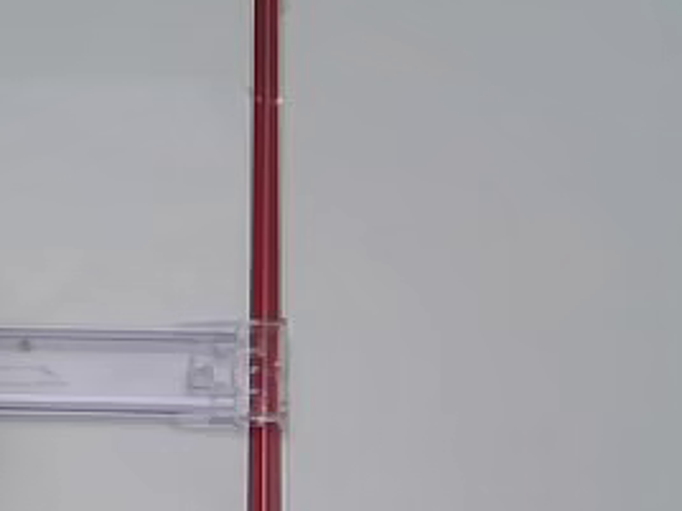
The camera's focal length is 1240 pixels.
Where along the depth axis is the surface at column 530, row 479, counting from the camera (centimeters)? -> It's roughly 39.0 centimeters from the lens.
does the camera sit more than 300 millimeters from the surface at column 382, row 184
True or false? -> True
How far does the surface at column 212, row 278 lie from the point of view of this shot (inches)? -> Roughly 17.0 inches from the viewpoint.
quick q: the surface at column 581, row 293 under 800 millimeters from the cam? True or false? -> True
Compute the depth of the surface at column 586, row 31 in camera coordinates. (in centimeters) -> Approximately 52.6 centimeters.
